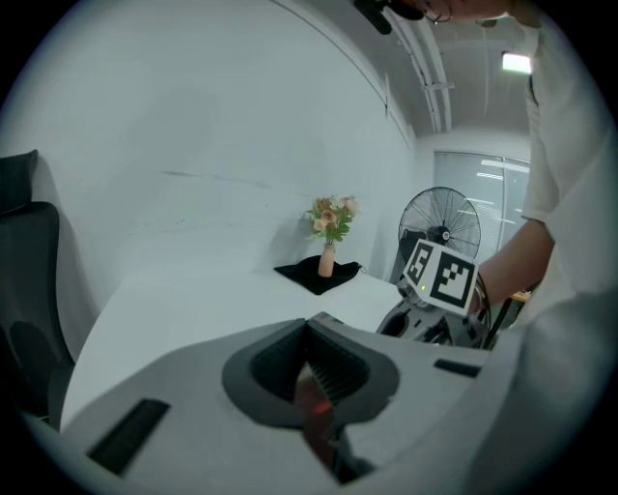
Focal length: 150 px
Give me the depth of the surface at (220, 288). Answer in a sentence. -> The surface at (220, 288) sits 36.3 centimetres from the camera.
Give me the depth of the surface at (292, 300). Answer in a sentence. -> The surface at (292, 300) sits 37.8 centimetres from the camera.
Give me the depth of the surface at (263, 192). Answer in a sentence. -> The surface at (263, 192) sits 46.9 centimetres from the camera.
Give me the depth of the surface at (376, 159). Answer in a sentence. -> The surface at (376, 159) sits 91.9 centimetres from the camera.
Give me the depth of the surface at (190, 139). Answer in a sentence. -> The surface at (190, 139) sits 27.8 centimetres from the camera.
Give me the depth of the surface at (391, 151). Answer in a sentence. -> The surface at (391, 151) sits 109.1 centimetres from the camera.
